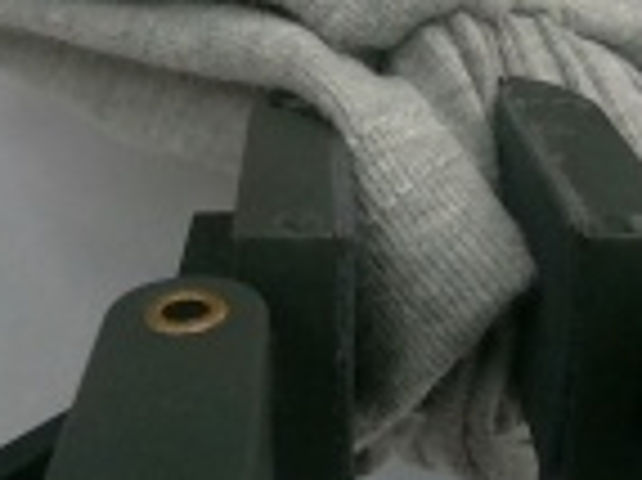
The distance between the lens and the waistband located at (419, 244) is 9.3 cm.
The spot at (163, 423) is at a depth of 6.2 cm.
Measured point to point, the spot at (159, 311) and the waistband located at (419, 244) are 2.9 cm apart.
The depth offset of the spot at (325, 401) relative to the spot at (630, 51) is -5.5 cm.
